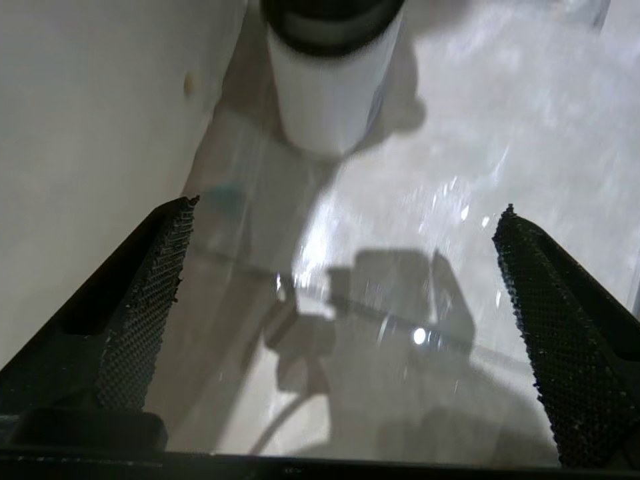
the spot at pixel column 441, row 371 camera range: 26.6 cm
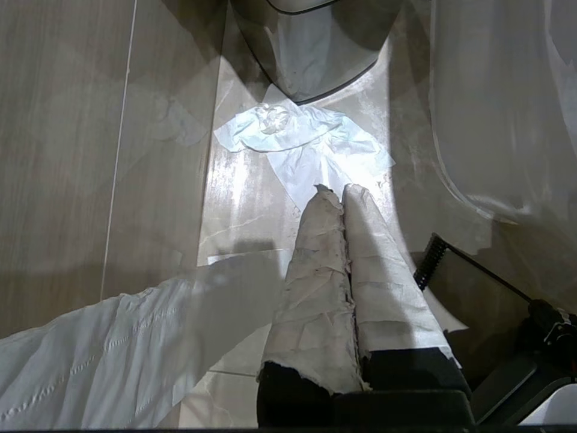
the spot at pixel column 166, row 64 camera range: 42.4 cm
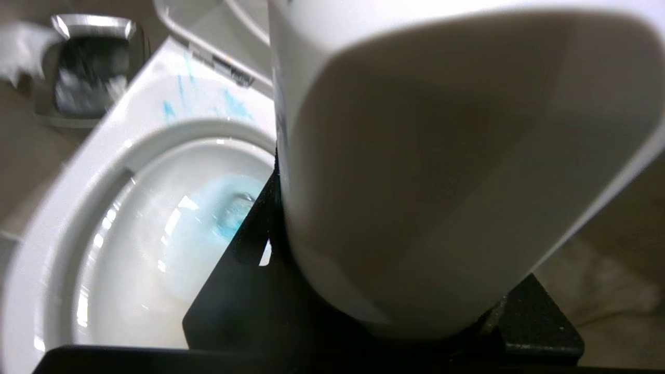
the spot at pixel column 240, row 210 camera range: 61.8 cm
